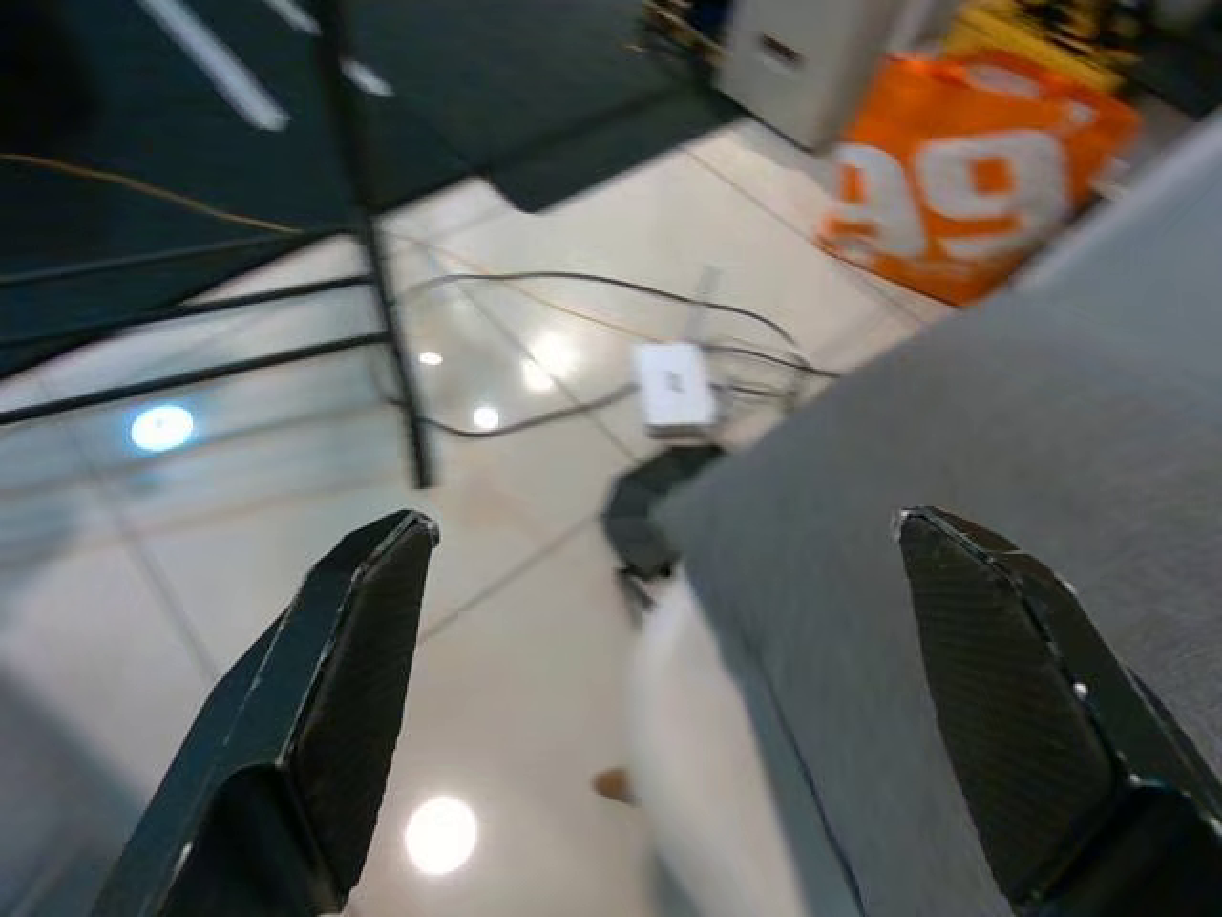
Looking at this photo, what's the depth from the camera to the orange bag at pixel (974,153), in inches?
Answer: 39.5 in
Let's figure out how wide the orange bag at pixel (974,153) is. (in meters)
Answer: 0.311 m
